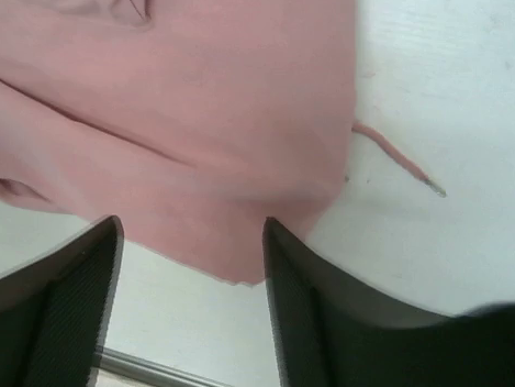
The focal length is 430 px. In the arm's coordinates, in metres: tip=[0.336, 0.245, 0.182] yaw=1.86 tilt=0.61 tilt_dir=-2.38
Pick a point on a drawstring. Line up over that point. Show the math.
Drawstring: pixel (390, 146)
Spot straight below the gripper: (261, 140)
Gap right in the picture ≈ 0.077 m
Gap up in the picture ≈ -0.009 m
Picture right, in the arm's axes = (cos(yaw), sin(yaw)) = (cos(1.86), sin(1.86)) = (-0.285, 0.958)
Picture up, in the arm's axes = (-sin(yaw), cos(yaw)) = (-0.958, -0.285)
Move = gap right × picture right + gap up × picture up = 0.077 × (-0.285, 0.958) + (-0.009) × (-0.958, -0.285) = (-0.013, 0.076) m
Target = tip + move = (0.336, 0.245) + (-0.013, 0.076) = (0.323, 0.321) m
Distance to move = √((-0.013)² + 0.076²) = 0.077 m
Lined up before the move (within 0.02 m)? 0.077 ≥ 0.02, so no
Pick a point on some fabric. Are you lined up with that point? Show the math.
Fabric: pixel (144, 64)
Spot straight below the gripper: (261, 140)
Gap right in the picture ≈ -0.080 m
Gap up in the picture ≈ 0.040 m
Picture right, in the arm's axes = (cos(yaw), sin(yaw)) = (cos(1.86), sin(1.86)) = (-0.285, 0.958)
Picture up, in the arm's axes = (-sin(yaw), cos(yaw)) = (-0.958, -0.285)
Move = gap right × picture right + gap up × picture up = -0.080 × (-0.285, 0.958) + 0.040 × (-0.958, -0.285) = (-0.016, -0.088) m
Target = tip + move = (0.336, 0.245) + (-0.016, -0.088) = (0.320, 0.157) m
Distance to move = √((-0.016)² + (-0.088)²) = 0.089 m
Lined up (within 0.02 m)? 0.089 ≥ 0.02, so no
